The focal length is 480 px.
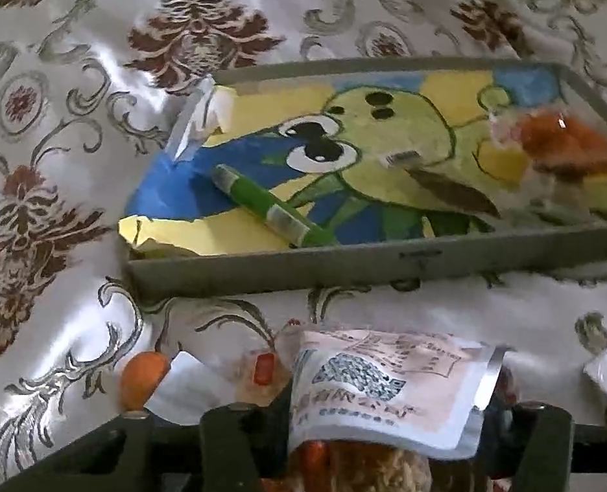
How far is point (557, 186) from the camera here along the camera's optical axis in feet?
0.887

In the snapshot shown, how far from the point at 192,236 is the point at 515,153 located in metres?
0.216

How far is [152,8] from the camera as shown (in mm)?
481

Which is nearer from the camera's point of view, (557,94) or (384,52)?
(557,94)

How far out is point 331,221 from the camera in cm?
31.7

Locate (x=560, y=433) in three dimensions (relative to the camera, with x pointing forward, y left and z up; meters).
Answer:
(0.078, -0.048, -0.036)

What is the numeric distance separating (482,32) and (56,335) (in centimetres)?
56.2

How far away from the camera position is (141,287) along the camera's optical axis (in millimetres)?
275

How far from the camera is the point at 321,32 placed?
1.641ft

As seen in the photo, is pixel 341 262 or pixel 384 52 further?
pixel 384 52

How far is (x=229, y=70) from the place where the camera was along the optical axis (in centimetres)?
43.9

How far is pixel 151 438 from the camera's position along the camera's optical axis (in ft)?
0.289

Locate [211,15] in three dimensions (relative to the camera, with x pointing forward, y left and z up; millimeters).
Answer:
(488, 109, 252)

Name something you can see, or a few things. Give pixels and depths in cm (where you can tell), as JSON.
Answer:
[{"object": "orange-red snack packet", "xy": [569, 141], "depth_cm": 26.7}, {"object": "green stick packet", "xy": [269, 206], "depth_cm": 31.4}, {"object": "shallow grey tray", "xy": [415, 265], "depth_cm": 25.9}, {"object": "small clear packet", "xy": [259, 371]}, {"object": "QR code", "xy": [382, 386]}]

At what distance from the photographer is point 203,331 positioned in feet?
0.838

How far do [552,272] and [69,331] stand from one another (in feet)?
0.904

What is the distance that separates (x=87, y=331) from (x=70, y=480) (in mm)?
193

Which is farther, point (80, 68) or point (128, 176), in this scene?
point (80, 68)
